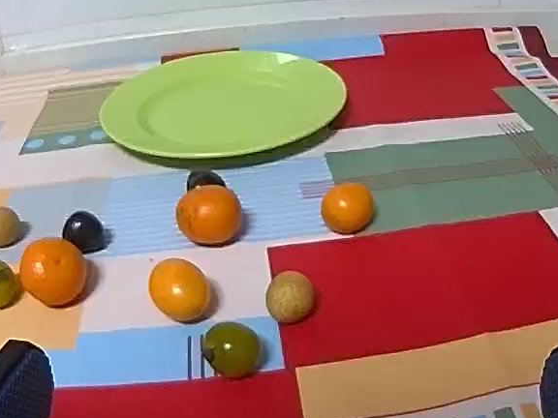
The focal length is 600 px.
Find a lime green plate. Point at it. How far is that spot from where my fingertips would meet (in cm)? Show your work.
Where the fingertips would meet: at (301, 331), depth ≈ 12.9 cm
Lime green plate: at (209, 106), depth ≈ 53.7 cm
Ahead = object depth - fingertip depth = 53.7 - 12.9 = 40.8 cm
Right of the fingertips ≈ -8.0 cm
Down from the fingertips ≈ -9.1 cm
Straight-line distance = √(ahead² + right² + down²) = √(40.8² + (-8.0)² + (-9.1)²) = 42.6 cm
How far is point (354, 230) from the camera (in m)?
0.37
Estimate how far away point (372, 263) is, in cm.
34.9
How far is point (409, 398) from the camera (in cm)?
26.2
